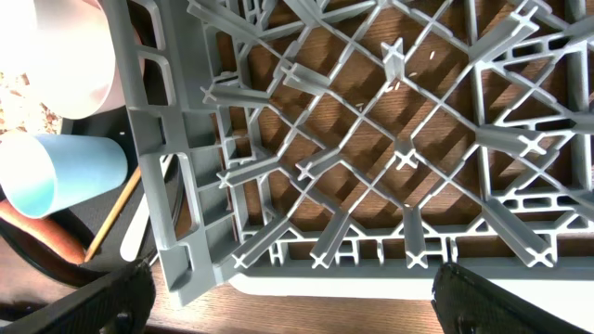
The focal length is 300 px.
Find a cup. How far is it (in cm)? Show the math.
Location: (60, 168)
Endpoints: (63, 134), (63, 208)
Size in the image = 208 − 134 = 74 px
True size ≈ 6.8 cm
Depth = focal length × true size ÷ size in the image = 300 × 6.8 ÷ 74 = 27.6 cm
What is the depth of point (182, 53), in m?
0.234
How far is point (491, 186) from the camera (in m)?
0.218
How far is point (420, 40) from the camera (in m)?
0.205
